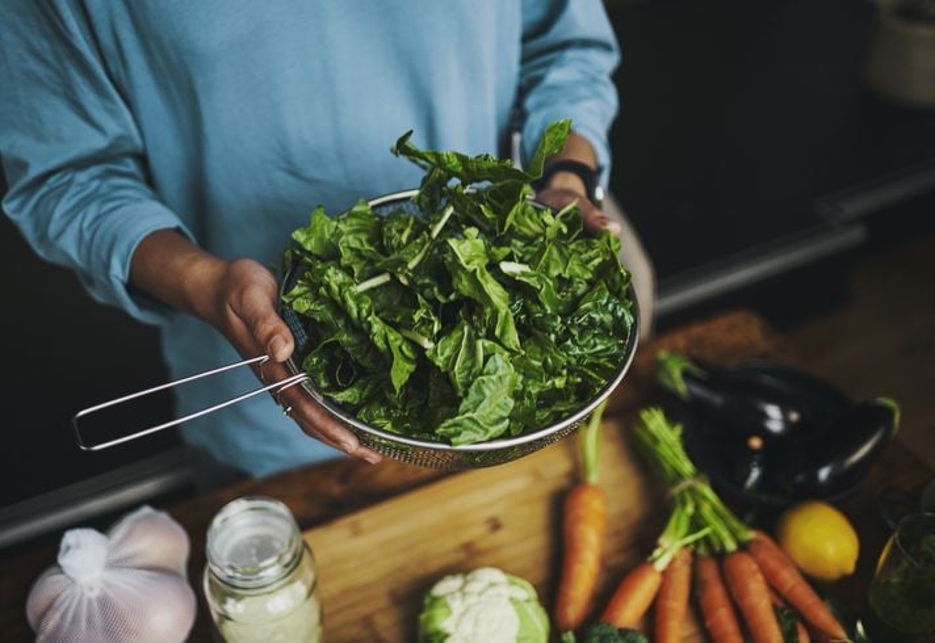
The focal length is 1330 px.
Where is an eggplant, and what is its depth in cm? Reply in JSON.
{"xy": [754, 396], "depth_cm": 117.5}
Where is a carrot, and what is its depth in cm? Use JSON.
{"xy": [582, 536], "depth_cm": 108.2}
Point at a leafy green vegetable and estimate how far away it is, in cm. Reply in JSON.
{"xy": [462, 302], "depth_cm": 94.3}
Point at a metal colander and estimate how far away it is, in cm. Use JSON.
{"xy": [348, 419], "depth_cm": 88.8}
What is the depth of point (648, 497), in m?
1.153
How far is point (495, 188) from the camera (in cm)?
94.0
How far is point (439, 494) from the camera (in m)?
1.139
